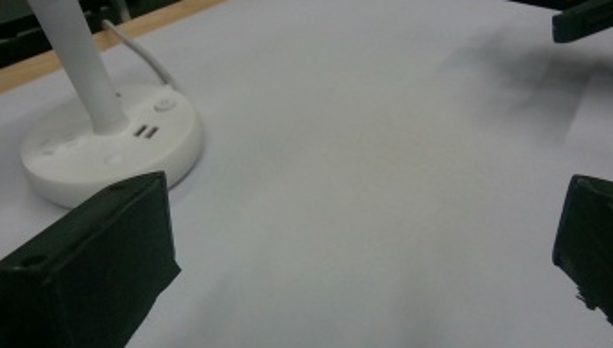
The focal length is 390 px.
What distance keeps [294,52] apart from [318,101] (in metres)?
0.10

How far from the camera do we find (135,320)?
0.08 m

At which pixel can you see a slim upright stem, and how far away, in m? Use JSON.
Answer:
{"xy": [70, 45], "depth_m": 0.231}

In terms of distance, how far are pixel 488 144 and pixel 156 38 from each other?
37.6 centimetres

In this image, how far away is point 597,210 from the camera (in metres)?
0.07

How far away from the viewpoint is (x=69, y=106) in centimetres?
30.1

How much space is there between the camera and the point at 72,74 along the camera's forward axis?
0.24 meters

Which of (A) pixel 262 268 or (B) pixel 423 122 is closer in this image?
(A) pixel 262 268

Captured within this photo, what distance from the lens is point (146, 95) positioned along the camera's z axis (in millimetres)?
310

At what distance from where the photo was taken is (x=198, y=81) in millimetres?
383

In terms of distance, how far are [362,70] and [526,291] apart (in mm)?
257

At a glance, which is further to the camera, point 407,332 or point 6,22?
point 6,22

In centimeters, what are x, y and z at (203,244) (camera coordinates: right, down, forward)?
(-6.2, 4.3, 24.0)

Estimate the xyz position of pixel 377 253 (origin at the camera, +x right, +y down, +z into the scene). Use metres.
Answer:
(0.043, 0.048, 0.231)

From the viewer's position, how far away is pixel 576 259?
0.258 feet

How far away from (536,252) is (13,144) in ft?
1.28

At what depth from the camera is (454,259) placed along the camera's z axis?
0.743 ft

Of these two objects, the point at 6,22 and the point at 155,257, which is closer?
the point at 155,257
